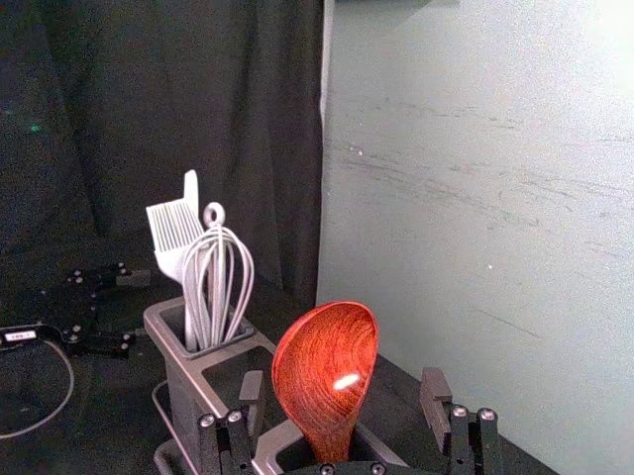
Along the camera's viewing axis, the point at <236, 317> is 26.6 centimeters out.
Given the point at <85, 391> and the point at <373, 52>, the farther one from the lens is the point at <373, 52>.
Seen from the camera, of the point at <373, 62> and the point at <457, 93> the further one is the point at <373, 62>.
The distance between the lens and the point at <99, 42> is 65.2 centimeters.
